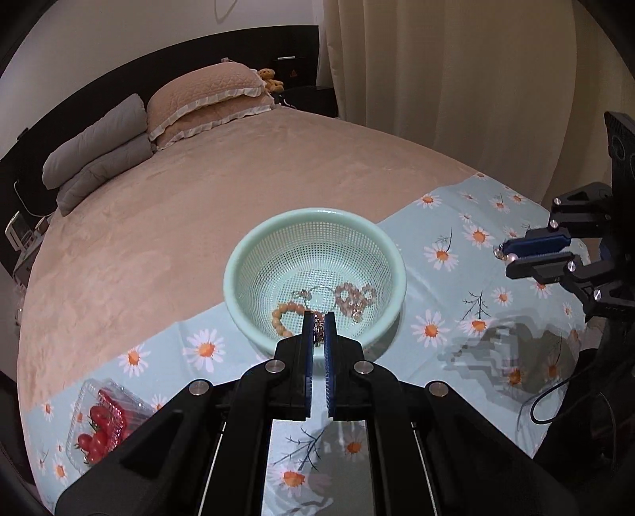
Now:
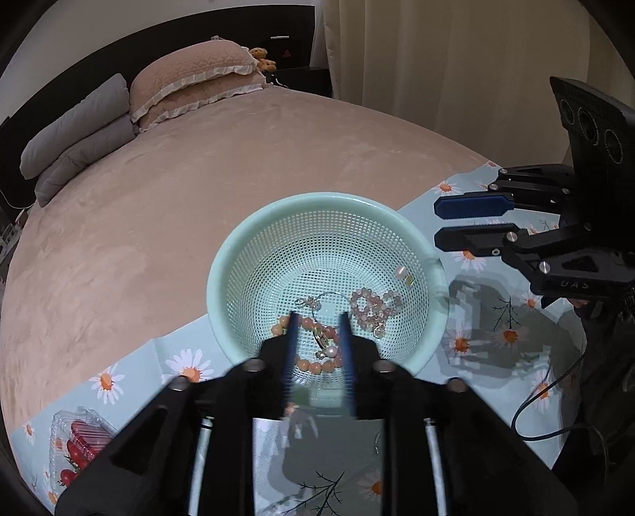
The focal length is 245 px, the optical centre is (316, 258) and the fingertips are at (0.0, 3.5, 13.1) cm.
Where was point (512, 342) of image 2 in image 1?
[480, 330]
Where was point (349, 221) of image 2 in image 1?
[338, 231]
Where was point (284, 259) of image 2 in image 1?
[284, 261]
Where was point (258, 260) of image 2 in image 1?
[263, 261]
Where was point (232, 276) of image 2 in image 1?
[242, 273]
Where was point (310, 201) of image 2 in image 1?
[306, 215]
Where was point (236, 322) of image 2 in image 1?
[246, 308]
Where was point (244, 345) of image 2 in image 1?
[253, 324]
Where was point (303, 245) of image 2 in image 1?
[299, 250]
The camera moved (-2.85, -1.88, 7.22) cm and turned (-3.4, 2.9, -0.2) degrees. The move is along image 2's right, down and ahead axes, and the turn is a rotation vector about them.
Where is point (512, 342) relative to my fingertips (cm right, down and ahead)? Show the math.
Match in image 1: (480, 330)
Lens distortion: too large to triangulate
Depth ≈ 21.7 cm
Right of the camera ≈ 24.1 cm
Down from the camera ≈ 10.4 cm
Offset = (right, down, depth) - fingertips = (24.1, 10.4, 21.7) - (0.0, 3.5, 13.1) = (24.1, 6.9, 8.6) cm
Between the fingers? no
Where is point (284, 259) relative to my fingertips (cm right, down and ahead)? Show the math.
Match in image 1: (284, 261)
Lens distortion: too large to triangulate
Depth ≈ 28.7 cm
Right of the camera = (x - centre x) · depth / focal length = (284 - 316) · 28.7 / 245 = -3.7 cm
Down from the camera = (y - centre y) · depth / focal length = (259 - 258) · 28.7 / 245 = 0.1 cm
Offset = (right, down, depth) - fingertips = (-3.7, 0.1, 28.7) - (0.0, 3.5, 13.1) = (-3.7, -3.4, 15.6) cm
Between the fingers? no
